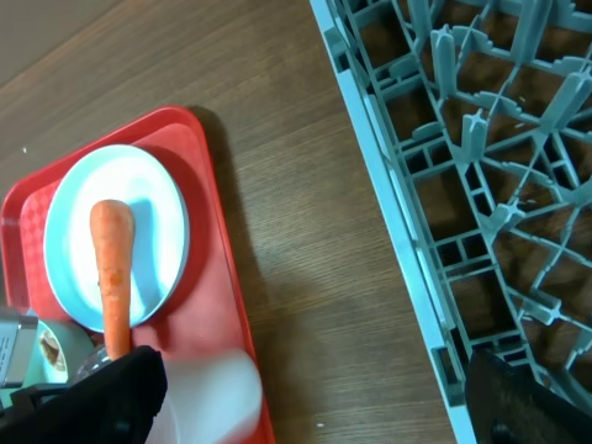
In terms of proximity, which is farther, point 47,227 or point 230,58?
point 47,227

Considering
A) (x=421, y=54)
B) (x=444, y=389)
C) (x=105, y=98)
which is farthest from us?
(x=105, y=98)

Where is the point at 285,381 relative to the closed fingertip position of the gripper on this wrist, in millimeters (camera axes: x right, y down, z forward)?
(-12, 100, 242)

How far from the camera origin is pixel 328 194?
33.5cm

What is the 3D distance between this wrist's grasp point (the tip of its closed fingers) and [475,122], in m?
0.163

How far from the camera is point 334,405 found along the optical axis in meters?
0.318

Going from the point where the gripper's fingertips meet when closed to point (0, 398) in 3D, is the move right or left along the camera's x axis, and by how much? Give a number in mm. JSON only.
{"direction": "left", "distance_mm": 193}

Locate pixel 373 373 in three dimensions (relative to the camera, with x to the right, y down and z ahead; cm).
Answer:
(6.0, 11.7, 30.8)

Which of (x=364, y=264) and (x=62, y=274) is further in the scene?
(x=62, y=274)

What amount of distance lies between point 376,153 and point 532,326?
0.160 metres

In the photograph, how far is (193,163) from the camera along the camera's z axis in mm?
390

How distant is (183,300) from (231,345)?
2.62 inches

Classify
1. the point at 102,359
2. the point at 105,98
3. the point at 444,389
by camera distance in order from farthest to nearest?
1. the point at 105,98
2. the point at 102,359
3. the point at 444,389

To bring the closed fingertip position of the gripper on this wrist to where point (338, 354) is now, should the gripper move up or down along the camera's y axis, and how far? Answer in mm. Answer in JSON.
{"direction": "down", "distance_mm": 72}

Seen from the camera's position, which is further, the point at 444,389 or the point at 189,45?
the point at 189,45

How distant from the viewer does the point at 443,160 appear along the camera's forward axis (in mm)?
288

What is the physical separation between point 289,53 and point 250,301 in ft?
0.739

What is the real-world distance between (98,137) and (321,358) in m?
0.339

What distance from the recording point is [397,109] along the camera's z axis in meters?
0.308

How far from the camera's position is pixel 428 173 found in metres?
0.286

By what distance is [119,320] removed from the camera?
0.360m

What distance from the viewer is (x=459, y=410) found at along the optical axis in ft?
0.624

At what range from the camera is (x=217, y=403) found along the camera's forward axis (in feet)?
0.942

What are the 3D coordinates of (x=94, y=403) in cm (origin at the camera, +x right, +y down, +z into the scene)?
(-3.4, 3.1, 6.8)

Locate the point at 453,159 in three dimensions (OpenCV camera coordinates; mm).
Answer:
(112, -44, 279)

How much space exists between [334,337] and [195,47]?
0.311m

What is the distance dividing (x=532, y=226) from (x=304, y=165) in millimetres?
181
